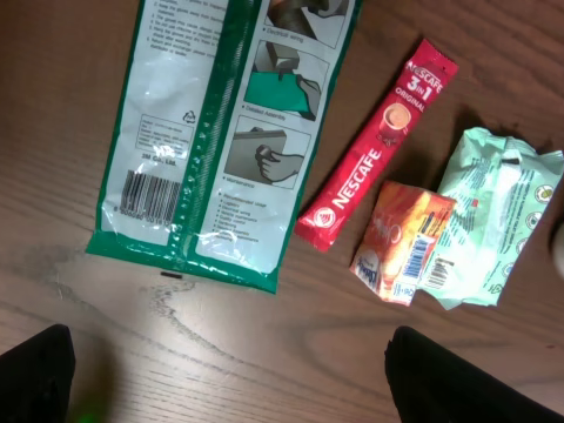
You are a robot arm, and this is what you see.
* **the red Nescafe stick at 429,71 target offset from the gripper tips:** right: 135 millimeters; up: 45 millimeters; forward: 199 millimeters
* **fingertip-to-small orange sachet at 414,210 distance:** 182 millimeters
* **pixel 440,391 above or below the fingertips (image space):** below
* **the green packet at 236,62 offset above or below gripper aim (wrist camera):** up: 51 millimeters
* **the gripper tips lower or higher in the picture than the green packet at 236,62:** lower
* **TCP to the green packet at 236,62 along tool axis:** 185 millimeters
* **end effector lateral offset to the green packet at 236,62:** right: 6 millimeters
